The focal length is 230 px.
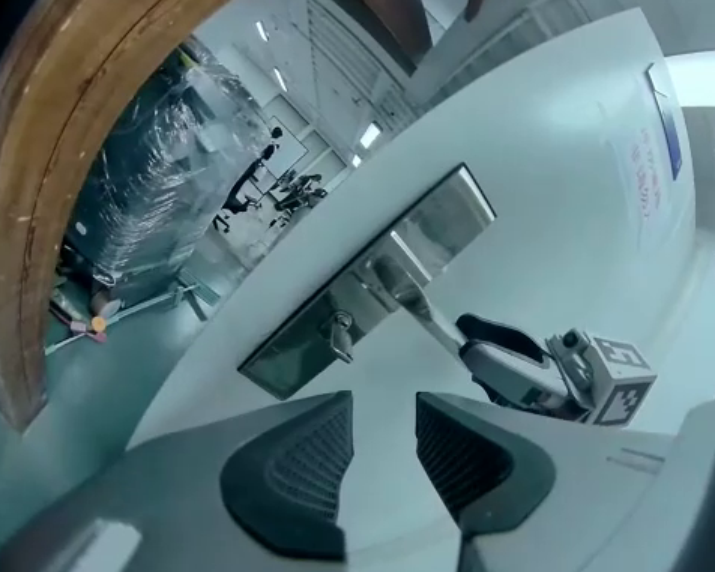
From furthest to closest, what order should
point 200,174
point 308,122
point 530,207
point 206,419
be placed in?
point 308,122 > point 200,174 > point 206,419 > point 530,207

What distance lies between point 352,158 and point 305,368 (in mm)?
4133

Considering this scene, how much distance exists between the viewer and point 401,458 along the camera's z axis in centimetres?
32.0

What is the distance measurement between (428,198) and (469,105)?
10.8 centimetres

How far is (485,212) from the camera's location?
0.20 m

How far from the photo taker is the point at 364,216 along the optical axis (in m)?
0.20

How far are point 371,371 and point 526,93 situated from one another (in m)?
0.37

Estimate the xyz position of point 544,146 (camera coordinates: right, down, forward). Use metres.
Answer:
(0.213, -0.164, 0.186)

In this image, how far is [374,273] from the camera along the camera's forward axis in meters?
0.21

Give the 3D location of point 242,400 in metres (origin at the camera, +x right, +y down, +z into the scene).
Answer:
(-0.145, 0.141, 0.254)

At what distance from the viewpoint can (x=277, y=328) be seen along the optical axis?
0.741 ft

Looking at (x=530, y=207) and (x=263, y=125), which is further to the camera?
(x=263, y=125)

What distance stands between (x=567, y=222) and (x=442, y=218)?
0.20m

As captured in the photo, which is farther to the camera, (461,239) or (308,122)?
(308,122)

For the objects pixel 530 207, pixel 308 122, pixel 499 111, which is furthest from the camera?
pixel 308 122

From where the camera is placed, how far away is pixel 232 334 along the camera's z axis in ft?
0.74

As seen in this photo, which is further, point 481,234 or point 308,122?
point 308,122

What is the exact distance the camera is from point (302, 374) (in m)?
0.24

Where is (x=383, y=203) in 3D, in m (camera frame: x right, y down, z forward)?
(0.023, -0.075, 0.196)

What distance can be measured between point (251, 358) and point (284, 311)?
0.07 m

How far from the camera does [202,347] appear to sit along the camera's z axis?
227 mm

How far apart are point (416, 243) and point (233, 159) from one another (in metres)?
0.77

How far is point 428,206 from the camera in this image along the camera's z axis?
0.19 m
